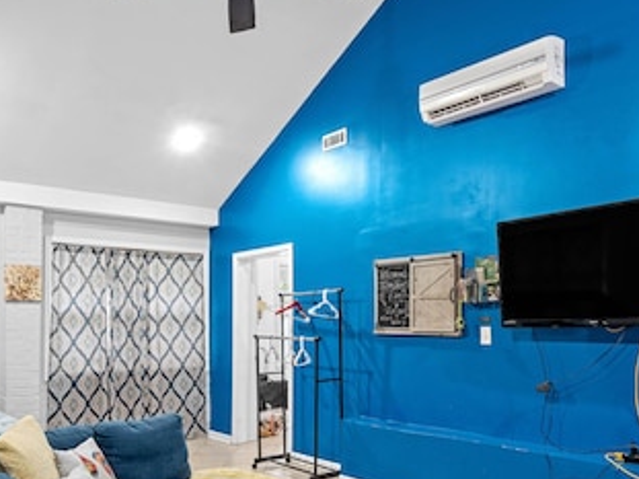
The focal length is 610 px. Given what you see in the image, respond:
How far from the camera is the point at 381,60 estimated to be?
17.3ft

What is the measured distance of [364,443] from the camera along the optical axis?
471 centimetres

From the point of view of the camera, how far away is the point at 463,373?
4.40m

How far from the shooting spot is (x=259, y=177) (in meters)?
6.29

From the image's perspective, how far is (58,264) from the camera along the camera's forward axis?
565cm

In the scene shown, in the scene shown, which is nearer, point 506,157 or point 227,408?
point 506,157

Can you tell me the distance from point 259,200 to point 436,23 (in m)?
2.32

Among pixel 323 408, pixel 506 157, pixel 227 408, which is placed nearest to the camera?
pixel 506 157

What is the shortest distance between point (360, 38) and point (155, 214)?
2.60 metres

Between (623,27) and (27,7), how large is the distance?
12.1 feet

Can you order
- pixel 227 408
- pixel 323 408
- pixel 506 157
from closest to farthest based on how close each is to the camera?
pixel 506 157, pixel 323 408, pixel 227 408

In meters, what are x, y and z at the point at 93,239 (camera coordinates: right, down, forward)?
(-2.30, 0.00, 5.95)

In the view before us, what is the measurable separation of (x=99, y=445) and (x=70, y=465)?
16.8 inches

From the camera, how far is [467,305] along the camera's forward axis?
14.6ft

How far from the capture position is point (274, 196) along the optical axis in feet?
20.0

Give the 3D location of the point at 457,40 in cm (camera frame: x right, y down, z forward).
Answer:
(94, -140, 477)

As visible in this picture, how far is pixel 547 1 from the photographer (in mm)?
4326

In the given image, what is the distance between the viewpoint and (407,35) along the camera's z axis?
16.7ft

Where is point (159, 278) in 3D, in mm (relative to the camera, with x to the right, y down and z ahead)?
(-1745, 427, 6371)

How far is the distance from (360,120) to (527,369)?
244 centimetres

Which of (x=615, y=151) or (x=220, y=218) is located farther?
(x=220, y=218)

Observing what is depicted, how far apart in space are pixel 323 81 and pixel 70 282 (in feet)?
10.0
